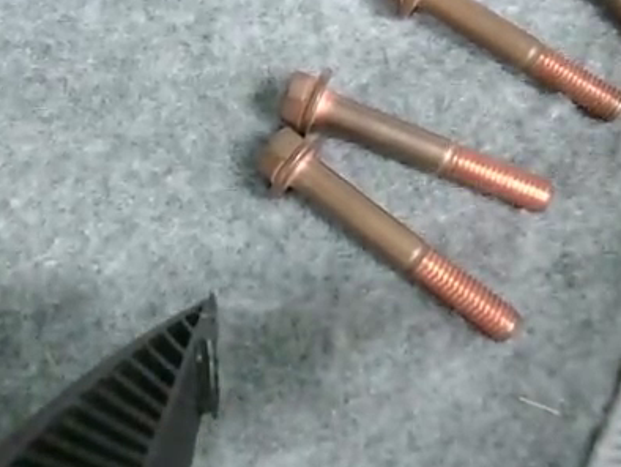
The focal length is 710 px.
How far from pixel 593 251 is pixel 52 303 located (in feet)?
0.461

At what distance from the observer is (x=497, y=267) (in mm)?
190

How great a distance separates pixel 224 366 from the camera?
17.2 centimetres

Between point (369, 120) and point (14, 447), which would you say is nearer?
point (14, 447)

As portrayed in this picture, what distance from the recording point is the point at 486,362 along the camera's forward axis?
179 mm

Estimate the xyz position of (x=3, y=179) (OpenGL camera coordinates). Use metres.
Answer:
(-0.083, 0.015, -0.188)

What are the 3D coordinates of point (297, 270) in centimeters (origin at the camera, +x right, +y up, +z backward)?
(-0.3, -1.0, -18.4)

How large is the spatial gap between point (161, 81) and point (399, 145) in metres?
0.072

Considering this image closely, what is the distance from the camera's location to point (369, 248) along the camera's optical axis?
0.617 ft

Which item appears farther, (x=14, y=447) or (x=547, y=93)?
(x=547, y=93)

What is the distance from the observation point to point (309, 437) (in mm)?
167

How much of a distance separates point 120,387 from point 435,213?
113 millimetres

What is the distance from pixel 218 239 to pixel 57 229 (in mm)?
42

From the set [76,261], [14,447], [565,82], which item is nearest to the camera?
[14,447]

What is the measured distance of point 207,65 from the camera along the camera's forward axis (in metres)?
0.210

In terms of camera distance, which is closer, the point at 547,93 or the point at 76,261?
the point at 76,261

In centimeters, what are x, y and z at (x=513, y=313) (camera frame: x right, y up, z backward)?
(5.0, -1.9, -18.0)

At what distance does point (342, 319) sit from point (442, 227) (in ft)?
0.125

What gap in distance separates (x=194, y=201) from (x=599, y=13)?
14.4 cm

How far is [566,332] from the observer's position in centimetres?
18.4

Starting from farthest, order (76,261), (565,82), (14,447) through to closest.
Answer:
(565,82) > (76,261) > (14,447)

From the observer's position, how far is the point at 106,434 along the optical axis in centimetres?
9.6

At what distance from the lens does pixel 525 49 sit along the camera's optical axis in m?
0.211
